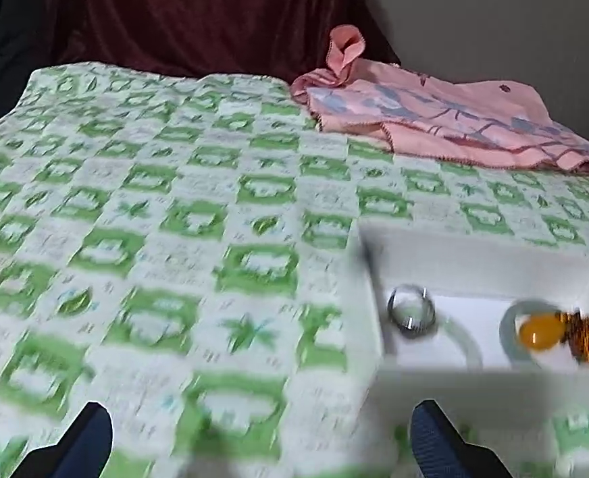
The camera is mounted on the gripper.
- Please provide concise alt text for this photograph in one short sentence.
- An open white box holding small items rests on a green and white patterned cloth, with a pink cloth behind it.
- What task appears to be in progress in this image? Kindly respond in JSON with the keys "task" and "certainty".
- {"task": "handling small items in an open container with a gripper", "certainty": "low"}
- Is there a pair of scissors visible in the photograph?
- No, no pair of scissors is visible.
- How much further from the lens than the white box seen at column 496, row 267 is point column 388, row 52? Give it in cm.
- Estimated 49.7 cm.
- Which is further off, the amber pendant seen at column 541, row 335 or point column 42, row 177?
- That would be point column 42, row 177.
